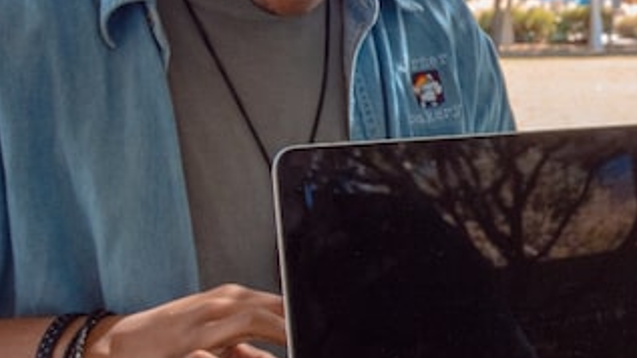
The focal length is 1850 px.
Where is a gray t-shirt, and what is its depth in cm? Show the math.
Position in the image: (224, 129)
Edges: (240, 282), (248, 1)
Apparent span = √((248 - 240)² + (282 - 1)²) = 281 px
Actual span ≈ 25.0 cm
Depth = focal length · actual span / apparent span = 1850 · 25.0 / 281 = 164.6 cm
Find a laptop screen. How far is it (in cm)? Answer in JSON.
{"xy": [501, 306], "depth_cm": 124.5}
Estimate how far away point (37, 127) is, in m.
1.517
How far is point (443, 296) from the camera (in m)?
1.227
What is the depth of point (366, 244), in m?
1.203
